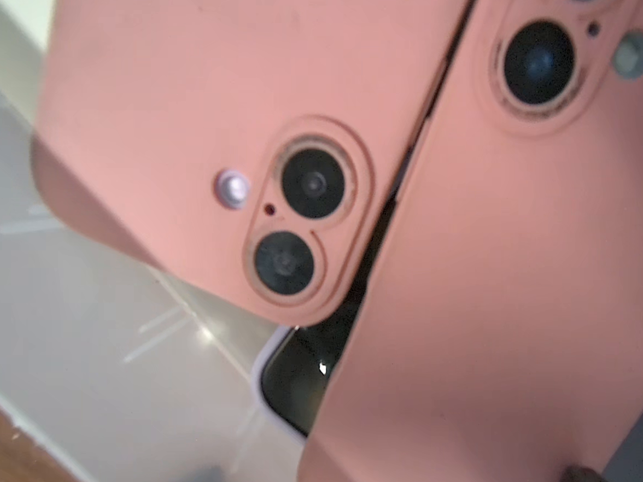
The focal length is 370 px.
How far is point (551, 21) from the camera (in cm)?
6.7
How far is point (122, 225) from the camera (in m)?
0.074
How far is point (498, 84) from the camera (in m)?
0.070
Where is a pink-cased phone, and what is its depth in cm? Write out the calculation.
Position in the image: (242, 77)
Opposite edges: (55, 12), (407, 147)
Size in pixels = √((407 − 55)² + (147 − 12)²) = 377 px
Actual size ≈ 6.7 cm
Depth = focal length × actual size ÷ size in pixels = 370 × 6.7 ÷ 377 = 6.6 cm
